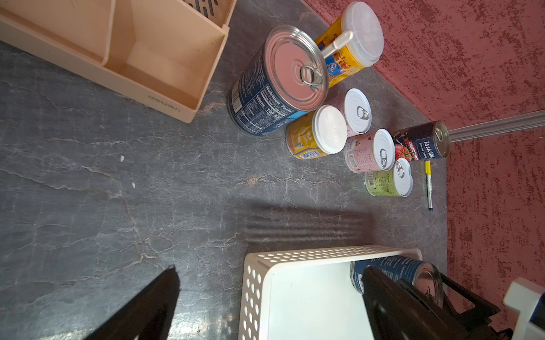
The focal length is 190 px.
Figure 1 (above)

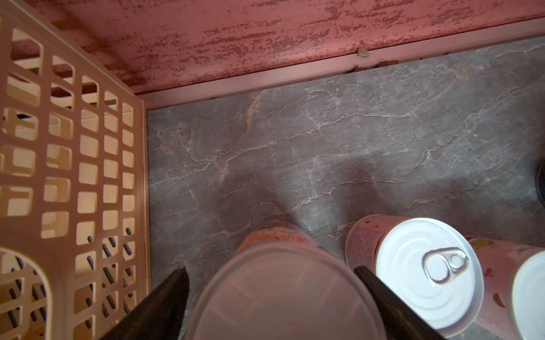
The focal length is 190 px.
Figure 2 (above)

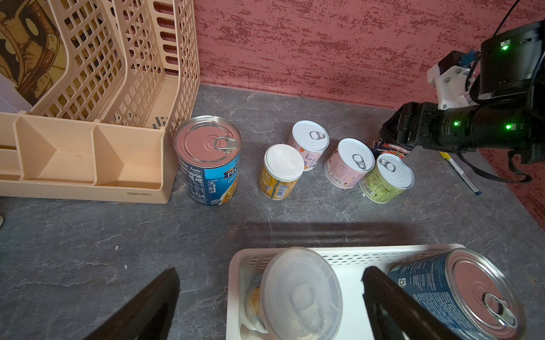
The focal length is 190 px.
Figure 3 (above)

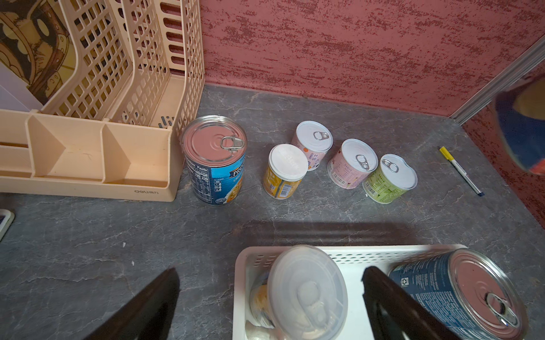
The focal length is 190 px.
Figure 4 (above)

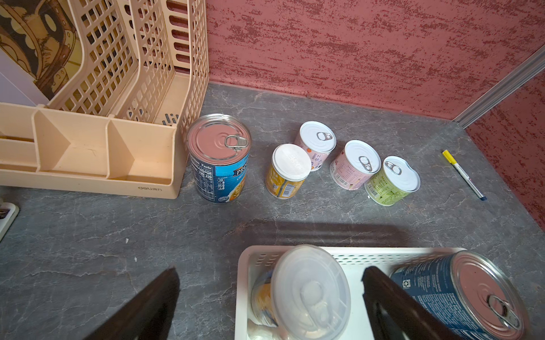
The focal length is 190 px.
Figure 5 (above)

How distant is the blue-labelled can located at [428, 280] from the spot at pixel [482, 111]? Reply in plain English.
Between the spot at pixel [482, 111] and the blue-labelled can located at [428, 280], the distance is 695mm.
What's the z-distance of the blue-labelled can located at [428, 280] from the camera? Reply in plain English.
The estimated depth of the blue-labelled can located at [428, 280] from the camera is 241mm.
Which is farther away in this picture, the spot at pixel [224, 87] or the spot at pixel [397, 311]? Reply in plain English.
Looking at the spot at pixel [224, 87] and the spot at pixel [397, 311], the one further back is the spot at pixel [224, 87].
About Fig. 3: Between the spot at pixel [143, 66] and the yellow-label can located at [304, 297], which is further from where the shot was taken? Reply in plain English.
Between the yellow-label can located at [304, 297] and the spot at pixel [143, 66], the object deeper in the scene is the spot at pixel [143, 66].
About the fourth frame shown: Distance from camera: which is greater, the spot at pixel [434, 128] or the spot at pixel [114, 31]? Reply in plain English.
Measured from the camera, the farther of the spot at pixel [434, 128] and the spot at pixel [114, 31] is the spot at pixel [434, 128].
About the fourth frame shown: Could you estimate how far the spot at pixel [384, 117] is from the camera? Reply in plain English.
The distance between the lens and the spot at pixel [384, 117] is 565mm.
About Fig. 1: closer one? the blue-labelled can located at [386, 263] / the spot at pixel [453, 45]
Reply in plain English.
Of the blue-labelled can located at [386, 263] and the spot at pixel [453, 45], the one in front from the camera's view is the blue-labelled can located at [386, 263].
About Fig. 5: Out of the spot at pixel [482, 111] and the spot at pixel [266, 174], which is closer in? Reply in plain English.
Between the spot at pixel [482, 111] and the spot at pixel [266, 174], the one closer to the camera is the spot at pixel [266, 174].
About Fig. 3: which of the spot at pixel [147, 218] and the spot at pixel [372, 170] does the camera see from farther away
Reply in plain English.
Comparing the spot at pixel [147, 218] with the spot at pixel [372, 170], the object at greater depth is the spot at pixel [372, 170].
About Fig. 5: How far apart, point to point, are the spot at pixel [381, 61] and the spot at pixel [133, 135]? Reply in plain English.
A string stretched from the spot at pixel [381, 61] to the spot at pixel [133, 135] would measure 588mm.
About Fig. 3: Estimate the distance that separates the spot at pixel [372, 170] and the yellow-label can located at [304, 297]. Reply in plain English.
The yellow-label can located at [304, 297] lies at a distance from the spot at pixel [372, 170] of about 296mm.
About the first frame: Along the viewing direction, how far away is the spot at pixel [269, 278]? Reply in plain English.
The camera is separated from the spot at pixel [269, 278] by 191mm.
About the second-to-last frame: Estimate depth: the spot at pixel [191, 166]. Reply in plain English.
The camera is separated from the spot at pixel [191, 166] by 246mm.
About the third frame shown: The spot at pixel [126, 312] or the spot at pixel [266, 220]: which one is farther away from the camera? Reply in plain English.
Comparing the spot at pixel [126, 312] with the spot at pixel [266, 220], the object at greater depth is the spot at pixel [266, 220].
